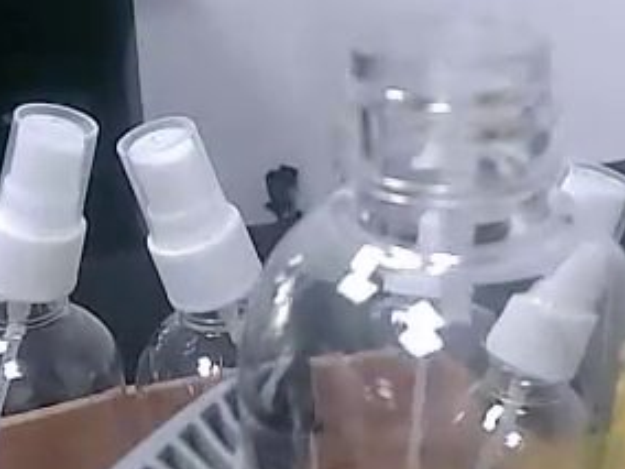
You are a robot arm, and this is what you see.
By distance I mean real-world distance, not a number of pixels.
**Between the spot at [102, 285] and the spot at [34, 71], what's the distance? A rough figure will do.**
The distance from the spot at [102, 285] to the spot at [34, 71] is 1.3 m.

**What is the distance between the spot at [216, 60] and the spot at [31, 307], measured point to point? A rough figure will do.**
The direct distance between the spot at [216, 60] and the spot at [31, 307] works out to 1.6 m.

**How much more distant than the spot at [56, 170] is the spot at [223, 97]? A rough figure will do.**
The extra depth of the spot at [223, 97] over the spot at [56, 170] is 1.6 m.

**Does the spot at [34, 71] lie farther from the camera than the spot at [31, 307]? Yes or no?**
yes

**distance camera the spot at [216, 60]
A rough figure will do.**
The distance from the camera to the spot at [216, 60] comes out to 1.8 m.

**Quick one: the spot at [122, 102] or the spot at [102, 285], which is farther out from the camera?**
Comparing the spot at [102, 285] with the spot at [122, 102], the object at greater depth is the spot at [122, 102].

